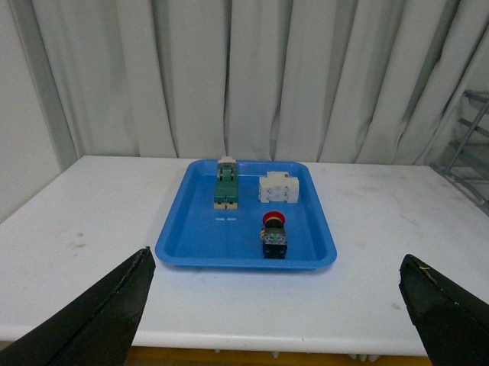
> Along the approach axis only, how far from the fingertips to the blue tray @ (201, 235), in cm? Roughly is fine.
Something like 32 centimetres.
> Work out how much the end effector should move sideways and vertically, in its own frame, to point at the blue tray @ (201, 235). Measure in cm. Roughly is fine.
Move 8 centimetres left and 26 centimetres down.
